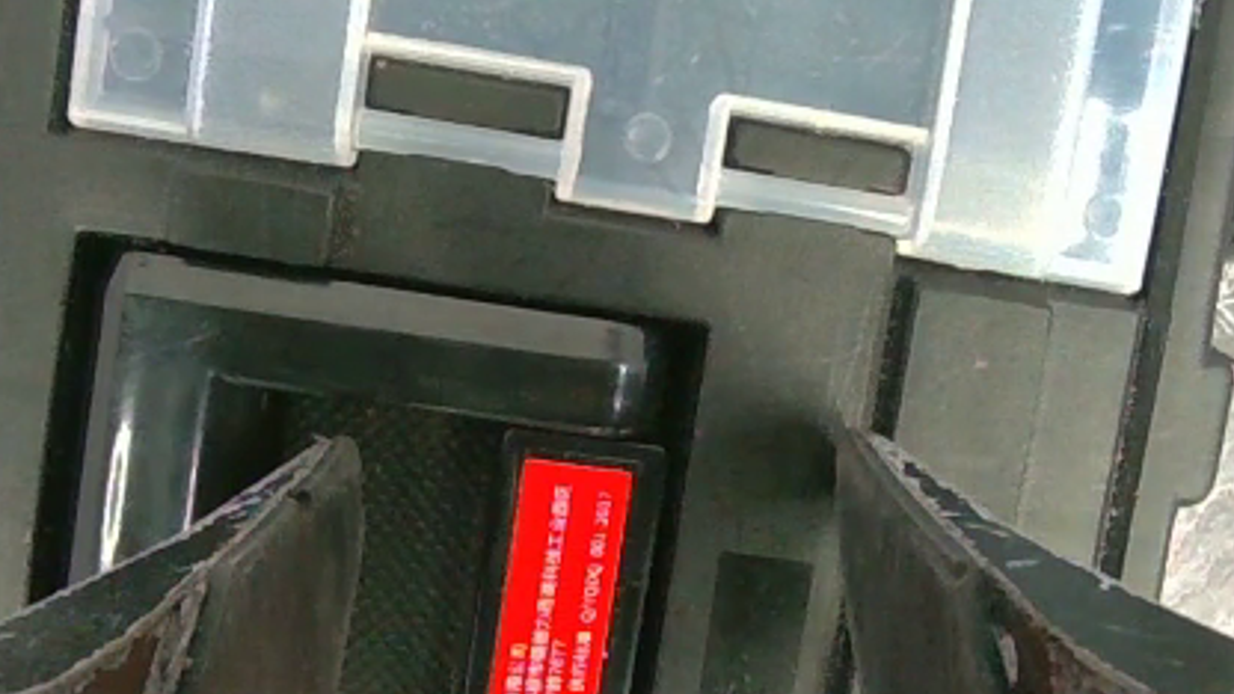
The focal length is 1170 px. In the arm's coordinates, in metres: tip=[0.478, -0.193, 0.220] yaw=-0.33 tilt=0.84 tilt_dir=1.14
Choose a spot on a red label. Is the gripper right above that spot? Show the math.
Red label: pixel (573, 508)
Where the gripper would land: (598, 474)
Offset right in the picture ≈ -0.003 m
Offset up in the picture ≈ -0.004 m
Picture right, in the arm's axes = (cos(yaw), sin(yaw)) = (cos(-0.33), sin(-0.33)) = (0.946, -0.324)
Picture up, in the arm's axes = (-sin(yaw), cos(yaw)) = (0.324, 0.946)
Move = offset right × picture right + offset up × picture up = -0.003 × (0.946, -0.324) + (-0.004) × (0.324, 0.946) = (-0.004, -0.003) m
New position = tip + move = (0.478, -0.193) + (-0.004, -0.003) = (0.474, -0.196) m
Distance to move = √((-0.004)² + (-0.003)²) = 0.005 m
Lined up (within 0.02 m)? 0.005 < 0.02, so yes
